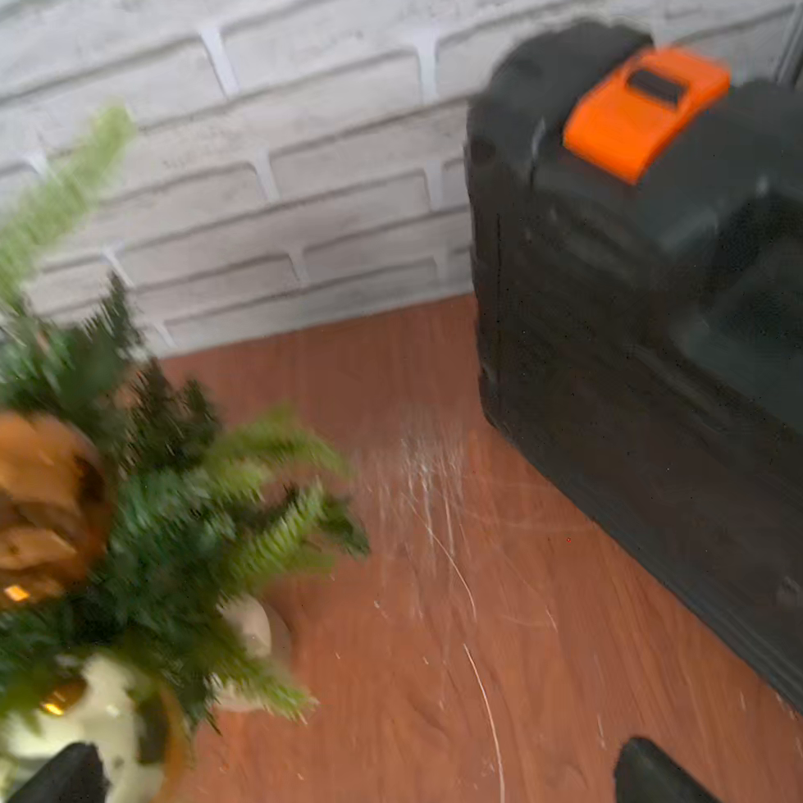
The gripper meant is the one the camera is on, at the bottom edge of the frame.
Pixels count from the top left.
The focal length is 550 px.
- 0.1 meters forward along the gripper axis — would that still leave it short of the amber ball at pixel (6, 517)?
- no
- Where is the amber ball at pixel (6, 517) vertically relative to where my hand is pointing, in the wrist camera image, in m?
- In the tool frame, the up-or-down offset from the tool line to the amber ball at pixel (6, 517) is 0.009 meters up.
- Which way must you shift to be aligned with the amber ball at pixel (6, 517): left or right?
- Aligning the TCP with the amber ball at pixel (6, 517) requires a shift to the left.
